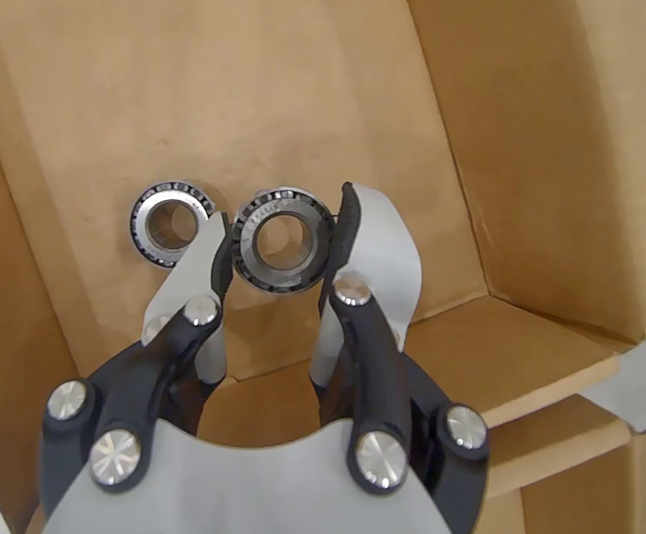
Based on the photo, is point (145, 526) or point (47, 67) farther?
point (47, 67)

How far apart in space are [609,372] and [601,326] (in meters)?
0.017

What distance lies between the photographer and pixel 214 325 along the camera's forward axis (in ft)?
0.282

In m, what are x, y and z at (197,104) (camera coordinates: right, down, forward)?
(-0.055, -0.070, 0.140)

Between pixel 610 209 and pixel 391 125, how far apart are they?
0.084 metres

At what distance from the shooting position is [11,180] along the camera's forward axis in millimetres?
133

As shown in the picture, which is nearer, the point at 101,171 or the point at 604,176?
the point at 604,176

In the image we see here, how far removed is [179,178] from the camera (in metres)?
0.146

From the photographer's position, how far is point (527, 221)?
0.144 metres

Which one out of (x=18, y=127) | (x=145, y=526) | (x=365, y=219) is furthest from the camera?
(x=18, y=127)

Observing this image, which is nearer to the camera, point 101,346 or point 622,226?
point 622,226

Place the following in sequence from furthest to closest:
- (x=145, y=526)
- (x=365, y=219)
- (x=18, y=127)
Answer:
1. (x=18, y=127)
2. (x=365, y=219)
3. (x=145, y=526)

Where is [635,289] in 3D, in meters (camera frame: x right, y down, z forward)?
(0.096, 0.007, 0.119)

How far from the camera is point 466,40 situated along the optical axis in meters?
0.128

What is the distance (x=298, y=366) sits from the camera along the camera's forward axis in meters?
0.173

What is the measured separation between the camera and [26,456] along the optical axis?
11.6 centimetres

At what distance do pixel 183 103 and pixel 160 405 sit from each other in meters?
0.123

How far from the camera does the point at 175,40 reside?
0.132m

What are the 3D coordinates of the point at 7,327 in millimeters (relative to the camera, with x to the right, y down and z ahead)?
(-121, 25, 121)

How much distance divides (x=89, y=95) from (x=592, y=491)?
10.44 inches

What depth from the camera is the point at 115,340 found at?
0.518 ft

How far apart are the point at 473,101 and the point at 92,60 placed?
16.2 centimetres

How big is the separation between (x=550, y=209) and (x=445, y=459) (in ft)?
0.329
